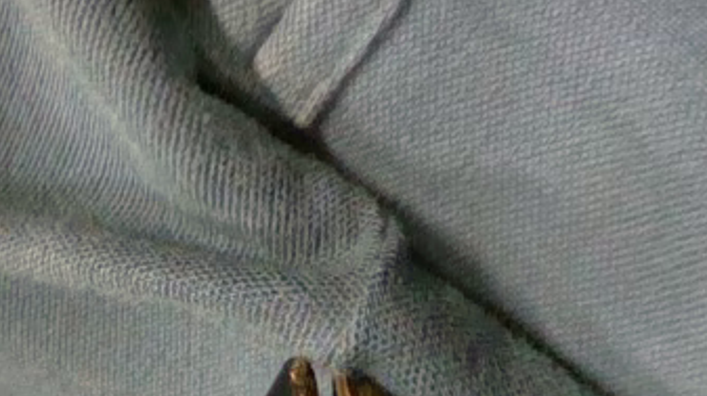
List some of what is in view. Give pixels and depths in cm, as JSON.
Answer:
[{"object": "shirt", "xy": [682, 80], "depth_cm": 9.1}]

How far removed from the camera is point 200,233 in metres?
0.108

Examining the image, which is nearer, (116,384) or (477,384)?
(477,384)

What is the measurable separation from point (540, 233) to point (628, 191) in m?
0.013

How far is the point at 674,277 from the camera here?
0.317ft

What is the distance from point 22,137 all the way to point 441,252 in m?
0.073

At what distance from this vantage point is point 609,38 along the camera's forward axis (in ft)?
0.301

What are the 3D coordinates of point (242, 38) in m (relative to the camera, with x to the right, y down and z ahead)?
(-0.017, -0.024, 0.102)

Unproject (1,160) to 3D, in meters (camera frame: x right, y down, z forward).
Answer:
(-0.061, -0.007, 0.115)

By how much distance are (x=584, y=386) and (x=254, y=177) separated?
58 millimetres

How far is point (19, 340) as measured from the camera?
0.411 ft

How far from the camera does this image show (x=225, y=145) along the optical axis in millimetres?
101

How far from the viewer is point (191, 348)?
0.117 metres

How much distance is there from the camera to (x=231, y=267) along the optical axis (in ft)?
0.352

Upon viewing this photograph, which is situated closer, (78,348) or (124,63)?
(124,63)

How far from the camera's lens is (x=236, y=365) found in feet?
0.378
